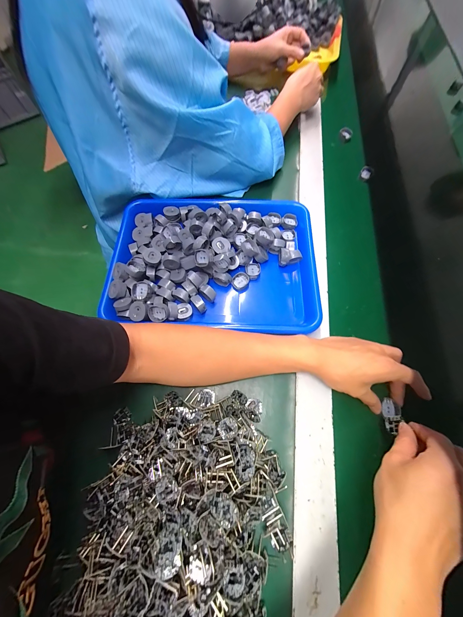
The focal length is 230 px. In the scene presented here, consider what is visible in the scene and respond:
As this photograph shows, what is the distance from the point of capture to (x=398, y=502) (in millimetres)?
199

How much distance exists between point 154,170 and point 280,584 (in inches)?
23.79

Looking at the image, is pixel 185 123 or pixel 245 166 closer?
pixel 185 123

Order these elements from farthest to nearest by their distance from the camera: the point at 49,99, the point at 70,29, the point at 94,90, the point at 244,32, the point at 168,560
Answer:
the point at 244,32
the point at 49,99
the point at 94,90
the point at 70,29
the point at 168,560

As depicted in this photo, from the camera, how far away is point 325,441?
0.963 ft

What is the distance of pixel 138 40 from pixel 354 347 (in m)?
0.458

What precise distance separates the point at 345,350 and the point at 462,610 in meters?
0.855

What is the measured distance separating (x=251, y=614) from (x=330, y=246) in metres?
0.496

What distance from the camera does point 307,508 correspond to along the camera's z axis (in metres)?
0.268

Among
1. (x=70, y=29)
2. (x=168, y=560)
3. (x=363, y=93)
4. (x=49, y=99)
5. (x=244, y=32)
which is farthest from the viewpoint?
(x=363, y=93)

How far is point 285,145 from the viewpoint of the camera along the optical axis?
473 mm

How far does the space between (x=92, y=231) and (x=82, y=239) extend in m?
0.104

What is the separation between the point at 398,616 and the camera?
0.529 feet

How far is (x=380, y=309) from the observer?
14.90 inches

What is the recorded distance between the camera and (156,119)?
34.2 centimetres

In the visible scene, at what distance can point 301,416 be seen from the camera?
305 millimetres

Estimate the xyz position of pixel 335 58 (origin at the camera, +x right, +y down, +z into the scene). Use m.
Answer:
(0.271, -0.651, 0.586)

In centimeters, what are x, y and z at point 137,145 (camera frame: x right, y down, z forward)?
(-15.8, -27.4, 37.8)

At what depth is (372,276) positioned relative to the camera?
15.77 inches

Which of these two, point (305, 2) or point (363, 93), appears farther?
point (363, 93)

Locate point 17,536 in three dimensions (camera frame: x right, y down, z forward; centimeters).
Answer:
(-17.4, 18.5, 18.3)

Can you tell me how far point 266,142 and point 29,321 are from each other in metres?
0.436

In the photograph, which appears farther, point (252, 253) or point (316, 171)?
point (316, 171)
